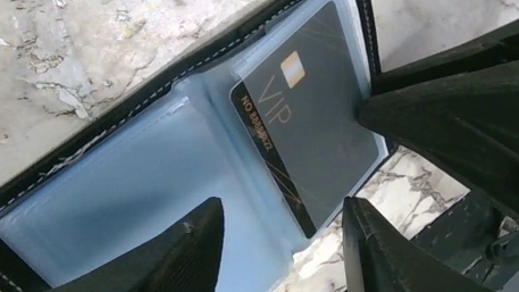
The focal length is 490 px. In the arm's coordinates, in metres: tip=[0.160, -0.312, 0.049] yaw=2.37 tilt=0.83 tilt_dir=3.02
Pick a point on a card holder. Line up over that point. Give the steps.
Card holder: at (180, 148)
Where the gripper would land: (226, 172)
Gap right in the picture ≈ -0.015 m
Gap up in the picture ≈ 0.013 m
Picture right, in the arm's axes = (cos(yaw), sin(yaw)) = (cos(2.37), sin(2.37)) = (-0.717, 0.697)
Picture up, in the arm's axes = (-sin(yaw), cos(yaw)) = (-0.697, -0.717)
Move = gap right * picture right + gap up * picture up = -0.015 * (-0.717, 0.697) + 0.013 * (-0.697, -0.717) = (0.002, -0.020) m
Goal = tip + move = (0.160, -0.312) + (0.002, -0.020) = (0.162, -0.332) m
Length of the move = sqrt(0.002^2 + (-0.020)^2) = 0.02010 m
Lined up already (within 0.02 m)? 0.02010 >= 0.02, so no
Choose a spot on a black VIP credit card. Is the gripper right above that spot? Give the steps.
Black VIP credit card: at (296, 97)
Where the gripper would land: (226, 172)
Gap right in the picture ≈ 0.029 m
Gap up in the picture ≈ 0.022 m
Picture right, in the arm's axes = (cos(yaw), sin(yaw)) = (cos(2.37), sin(2.37)) = (-0.717, 0.697)
Picture up, in the arm's axes = (-sin(yaw), cos(yaw)) = (-0.697, -0.717)
Move = gap right * picture right + gap up * picture up = 0.029 * (-0.717, 0.697) + 0.022 * (-0.697, -0.717) = (-0.036, 0.004) m
Goal = tip + move = (0.160, -0.312) + (-0.036, 0.004) = (0.124, -0.308) m
Length of the move = sqrt((-0.036)^2 + 0.004^2) = 0.036 m
Lined up (within 0.02 m)? 0.036 >= 0.02, so no
